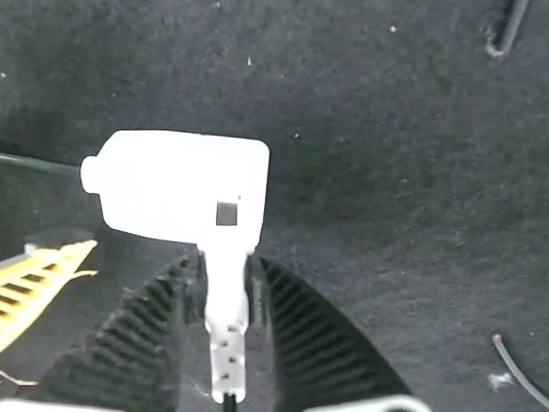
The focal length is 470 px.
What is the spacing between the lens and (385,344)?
194mm

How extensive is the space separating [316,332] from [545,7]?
0.302 ft

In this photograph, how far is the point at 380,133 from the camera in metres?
0.136

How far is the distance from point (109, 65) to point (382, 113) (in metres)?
0.078

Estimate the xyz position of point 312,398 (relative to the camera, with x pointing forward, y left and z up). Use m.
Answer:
(0.081, -0.006, -0.033)

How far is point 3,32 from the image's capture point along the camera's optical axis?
12.6 cm

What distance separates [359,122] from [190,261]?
6.2 cm

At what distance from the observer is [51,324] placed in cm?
20.8

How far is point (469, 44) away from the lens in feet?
0.390

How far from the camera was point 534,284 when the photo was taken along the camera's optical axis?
0.166 metres

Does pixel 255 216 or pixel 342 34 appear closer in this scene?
pixel 342 34

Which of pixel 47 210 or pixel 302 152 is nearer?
pixel 302 152

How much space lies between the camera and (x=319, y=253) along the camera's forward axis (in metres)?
0.166

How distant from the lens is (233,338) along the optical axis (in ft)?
0.408

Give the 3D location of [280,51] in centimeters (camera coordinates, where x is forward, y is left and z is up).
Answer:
(12.4, -0.1, 4.1)

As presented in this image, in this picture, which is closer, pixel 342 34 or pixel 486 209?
pixel 342 34

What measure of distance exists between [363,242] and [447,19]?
2.94 inches

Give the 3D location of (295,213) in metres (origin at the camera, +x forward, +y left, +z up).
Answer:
(0.156, -0.007, -0.002)

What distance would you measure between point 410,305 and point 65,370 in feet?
0.432

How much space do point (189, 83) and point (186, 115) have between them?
0.034 feet

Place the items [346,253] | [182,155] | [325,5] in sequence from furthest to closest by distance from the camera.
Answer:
[346,253] → [182,155] → [325,5]

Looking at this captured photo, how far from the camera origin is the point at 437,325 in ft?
0.602

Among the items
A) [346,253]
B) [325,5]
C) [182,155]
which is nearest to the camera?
[325,5]
